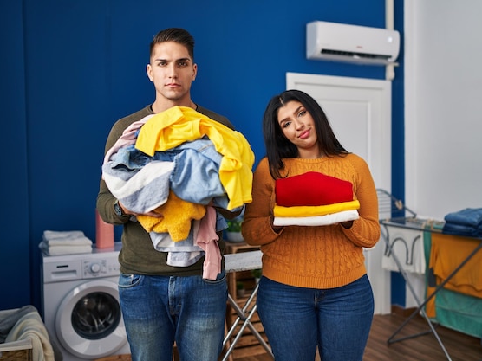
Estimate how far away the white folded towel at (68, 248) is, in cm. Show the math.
Endpoints: (38, 247), (92, 250)
Actual span ≈ 33.4 cm
Span in pixels = √((92 - 38)² + (250 - 247)²) = 54 px
Focal length ≈ 500 px
Depth = focal length × actual span / span in pixels = 500 × 33.4 / 54 = 309.3 cm
